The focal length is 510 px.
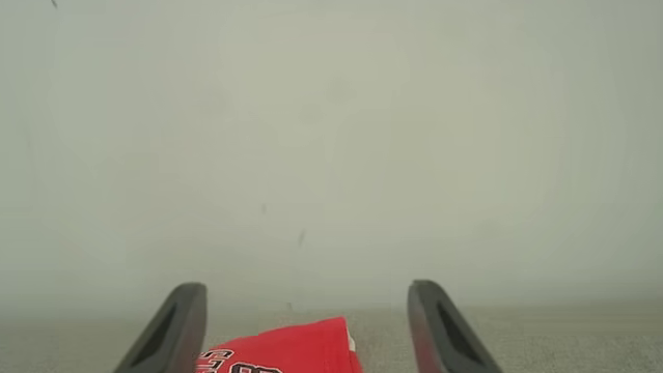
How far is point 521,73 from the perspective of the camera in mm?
413

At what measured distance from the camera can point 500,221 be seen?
18.12 inches

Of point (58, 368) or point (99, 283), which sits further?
point (99, 283)

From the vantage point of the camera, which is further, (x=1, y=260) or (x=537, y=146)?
(x=1, y=260)

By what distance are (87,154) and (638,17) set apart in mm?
476

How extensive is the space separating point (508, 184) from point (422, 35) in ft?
0.479

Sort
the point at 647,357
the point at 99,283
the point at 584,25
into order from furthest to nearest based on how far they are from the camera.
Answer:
the point at 99,283
the point at 584,25
the point at 647,357

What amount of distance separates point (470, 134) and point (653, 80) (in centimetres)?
14.0

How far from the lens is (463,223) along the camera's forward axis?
0.466m

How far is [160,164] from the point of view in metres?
0.482

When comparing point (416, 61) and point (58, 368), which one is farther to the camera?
point (416, 61)

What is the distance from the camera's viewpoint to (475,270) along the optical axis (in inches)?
18.95

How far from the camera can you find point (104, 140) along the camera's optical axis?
1.575 feet

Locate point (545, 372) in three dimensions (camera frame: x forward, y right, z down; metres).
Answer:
(0.275, 0.119, 0.103)

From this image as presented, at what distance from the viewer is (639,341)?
11.70 inches

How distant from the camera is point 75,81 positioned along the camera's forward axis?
0.462 meters

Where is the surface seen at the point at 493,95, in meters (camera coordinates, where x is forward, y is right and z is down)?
(0.422, 0.130, -0.072)

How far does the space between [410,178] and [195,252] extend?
226 mm

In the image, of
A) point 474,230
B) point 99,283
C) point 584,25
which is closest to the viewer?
point 584,25

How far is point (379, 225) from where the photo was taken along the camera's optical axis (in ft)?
1.566

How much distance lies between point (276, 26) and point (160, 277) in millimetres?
281

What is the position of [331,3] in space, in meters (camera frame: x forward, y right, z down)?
(0.413, 0.000, -0.141)

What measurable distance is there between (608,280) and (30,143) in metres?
0.559
